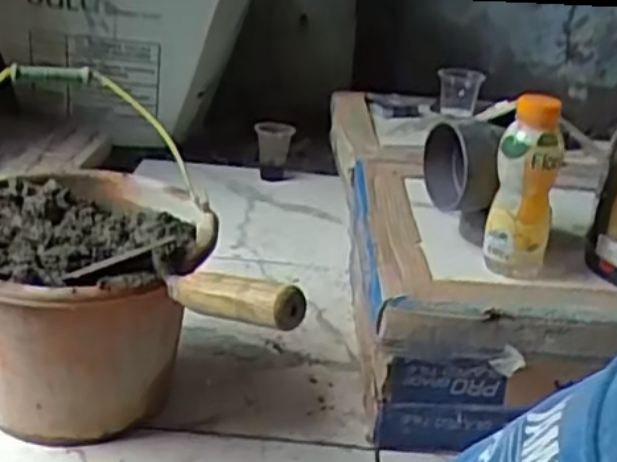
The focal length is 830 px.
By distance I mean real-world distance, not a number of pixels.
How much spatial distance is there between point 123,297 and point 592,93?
6.359 ft

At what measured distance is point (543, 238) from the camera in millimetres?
830

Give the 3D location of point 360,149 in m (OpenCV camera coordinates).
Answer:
(0.074, -0.117, 1.201)

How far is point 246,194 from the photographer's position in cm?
145.7

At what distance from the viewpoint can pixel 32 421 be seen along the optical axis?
30.43 inches

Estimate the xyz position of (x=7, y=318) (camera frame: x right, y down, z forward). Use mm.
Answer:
(-251, 73, 693)

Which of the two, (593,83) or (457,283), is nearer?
(457,283)

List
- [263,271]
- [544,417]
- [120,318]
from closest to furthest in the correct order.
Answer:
1. [544,417]
2. [120,318]
3. [263,271]

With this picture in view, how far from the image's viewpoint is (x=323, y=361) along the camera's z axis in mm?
959

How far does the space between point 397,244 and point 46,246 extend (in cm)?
35.5

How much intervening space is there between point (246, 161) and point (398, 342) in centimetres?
92.4

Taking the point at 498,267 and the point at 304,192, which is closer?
the point at 498,267

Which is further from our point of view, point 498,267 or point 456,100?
point 456,100

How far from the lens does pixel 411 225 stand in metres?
0.936

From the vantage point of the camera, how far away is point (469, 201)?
847 mm

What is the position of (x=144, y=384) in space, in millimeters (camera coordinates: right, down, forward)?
(-153, 144, 777)

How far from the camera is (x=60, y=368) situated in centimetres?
72.7

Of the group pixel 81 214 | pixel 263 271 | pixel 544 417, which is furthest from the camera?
pixel 263 271

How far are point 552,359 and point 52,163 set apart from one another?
1045 mm

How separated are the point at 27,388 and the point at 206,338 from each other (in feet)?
0.906

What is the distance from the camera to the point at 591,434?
0.824ft

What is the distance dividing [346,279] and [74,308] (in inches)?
22.17

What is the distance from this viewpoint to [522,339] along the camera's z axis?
2.536ft
